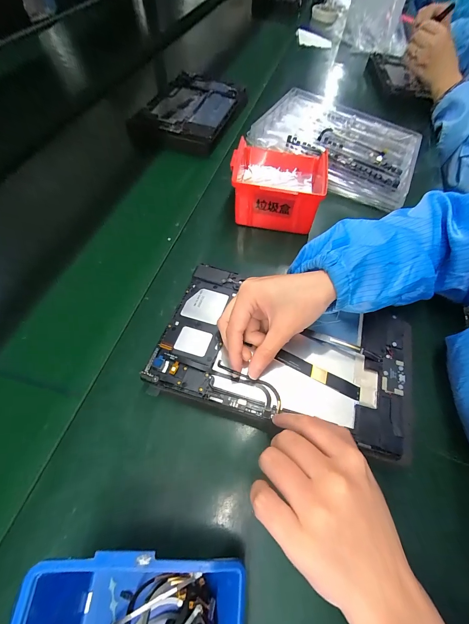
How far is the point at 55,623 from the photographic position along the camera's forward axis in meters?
0.169

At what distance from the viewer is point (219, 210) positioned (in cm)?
41.3

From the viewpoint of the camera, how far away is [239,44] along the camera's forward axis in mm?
1010

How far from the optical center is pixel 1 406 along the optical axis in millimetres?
271

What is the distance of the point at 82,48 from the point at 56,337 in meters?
1.140

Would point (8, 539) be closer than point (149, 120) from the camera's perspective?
Yes

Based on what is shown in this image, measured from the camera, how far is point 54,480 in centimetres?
22.3

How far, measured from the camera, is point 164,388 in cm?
24.2

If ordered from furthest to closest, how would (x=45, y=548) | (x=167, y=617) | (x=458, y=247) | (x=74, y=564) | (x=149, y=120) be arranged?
(x=149, y=120) > (x=458, y=247) > (x=45, y=548) > (x=167, y=617) > (x=74, y=564)

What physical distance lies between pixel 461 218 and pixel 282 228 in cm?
21.1

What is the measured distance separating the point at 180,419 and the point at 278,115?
545 millimetres

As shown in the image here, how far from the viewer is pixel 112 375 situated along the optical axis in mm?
272

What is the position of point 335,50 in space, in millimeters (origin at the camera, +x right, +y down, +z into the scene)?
(306, -759, 830)

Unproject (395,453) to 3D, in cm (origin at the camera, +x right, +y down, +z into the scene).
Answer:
(14.0, 12.5, 20.5)

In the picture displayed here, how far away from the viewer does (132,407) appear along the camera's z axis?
0.252m

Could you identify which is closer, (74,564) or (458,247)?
(74,564)

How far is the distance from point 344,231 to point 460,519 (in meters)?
0.293

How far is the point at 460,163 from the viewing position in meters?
0.548

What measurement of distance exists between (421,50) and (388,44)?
340mm

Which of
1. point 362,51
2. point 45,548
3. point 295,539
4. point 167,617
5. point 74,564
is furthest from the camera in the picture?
point 362,51

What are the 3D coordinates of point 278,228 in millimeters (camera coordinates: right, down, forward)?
(68, -118, 394)

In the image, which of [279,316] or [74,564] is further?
[279,316]

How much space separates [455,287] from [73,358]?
435 mm
